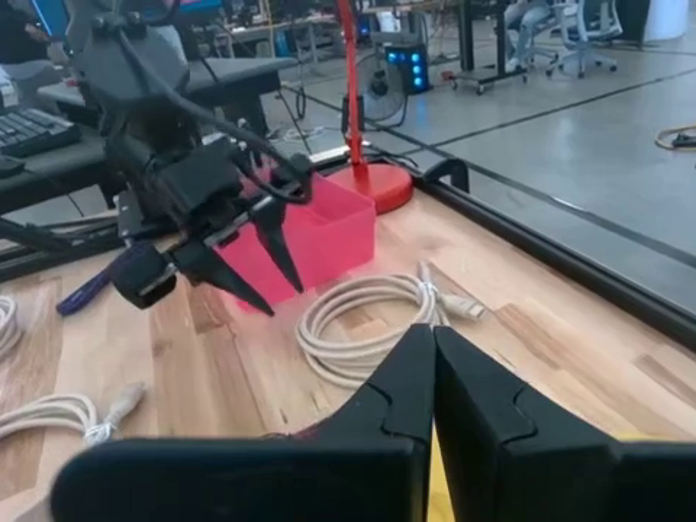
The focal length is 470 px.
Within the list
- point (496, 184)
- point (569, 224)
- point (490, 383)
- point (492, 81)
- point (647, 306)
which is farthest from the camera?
point (492, 81)

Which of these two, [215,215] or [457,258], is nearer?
[215,215]

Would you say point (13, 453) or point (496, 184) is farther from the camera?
point (496, 184)

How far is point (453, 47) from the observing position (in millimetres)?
5254

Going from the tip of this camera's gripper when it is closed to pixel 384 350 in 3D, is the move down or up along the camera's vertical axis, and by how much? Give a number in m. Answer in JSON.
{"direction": "down", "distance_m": 0.057}

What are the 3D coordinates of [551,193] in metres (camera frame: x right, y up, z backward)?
(1.155, 0.382, -2.587)

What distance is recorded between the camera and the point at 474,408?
0.219 feet

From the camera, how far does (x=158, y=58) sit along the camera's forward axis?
34.1cm

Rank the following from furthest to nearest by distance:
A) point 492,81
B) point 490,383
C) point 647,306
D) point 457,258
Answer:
point 492,81
point 457,258
point 647,306
point 490,383

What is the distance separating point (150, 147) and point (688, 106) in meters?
4.211

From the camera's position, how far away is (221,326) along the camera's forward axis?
48.5cm

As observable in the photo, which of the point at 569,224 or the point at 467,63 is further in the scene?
the point at 467,63

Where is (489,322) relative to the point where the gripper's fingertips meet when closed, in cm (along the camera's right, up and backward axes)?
(10.7, -3.6, -30.7)

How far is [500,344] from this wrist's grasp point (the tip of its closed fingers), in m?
0.305

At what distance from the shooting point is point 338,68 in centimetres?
526.4

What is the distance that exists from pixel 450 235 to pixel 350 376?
249mm

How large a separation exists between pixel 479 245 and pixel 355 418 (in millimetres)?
495

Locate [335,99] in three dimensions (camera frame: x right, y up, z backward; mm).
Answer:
(-109, 1560, -4604)

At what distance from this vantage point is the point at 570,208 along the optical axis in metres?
2.385

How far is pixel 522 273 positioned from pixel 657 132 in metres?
3.386

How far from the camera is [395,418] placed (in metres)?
0.063

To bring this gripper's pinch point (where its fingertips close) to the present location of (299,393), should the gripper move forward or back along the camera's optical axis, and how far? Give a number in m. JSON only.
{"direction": "forward", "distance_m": 0.276}

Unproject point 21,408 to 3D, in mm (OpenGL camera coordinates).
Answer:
(-284, -129, -434)

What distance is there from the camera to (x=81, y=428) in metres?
0.391

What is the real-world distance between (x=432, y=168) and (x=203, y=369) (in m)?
0.426

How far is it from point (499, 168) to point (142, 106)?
2922mm

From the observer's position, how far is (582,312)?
0.402m
